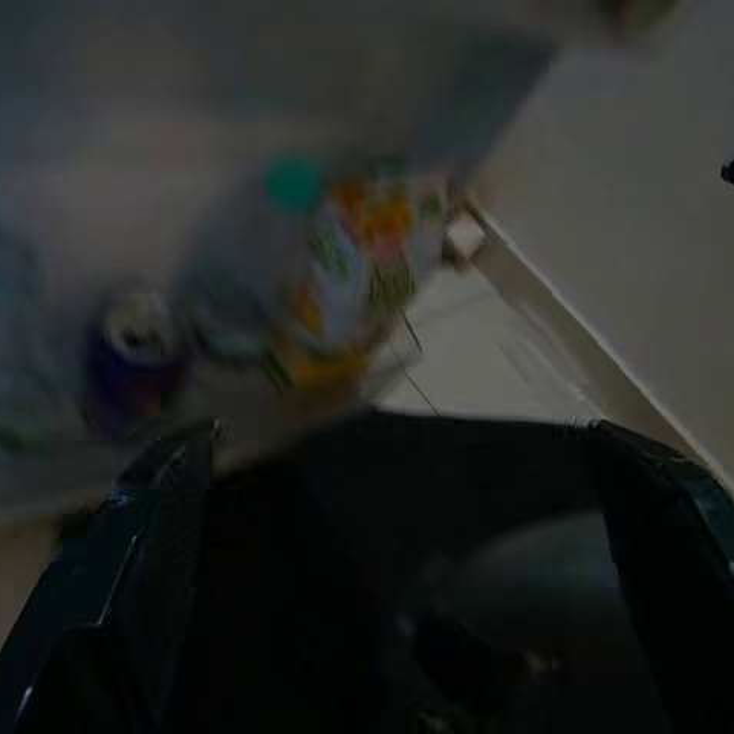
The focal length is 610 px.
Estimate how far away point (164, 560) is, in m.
0.081
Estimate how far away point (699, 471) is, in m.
0.085
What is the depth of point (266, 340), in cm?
46.7
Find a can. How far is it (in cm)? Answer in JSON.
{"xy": [136, 358], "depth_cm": 37.2}
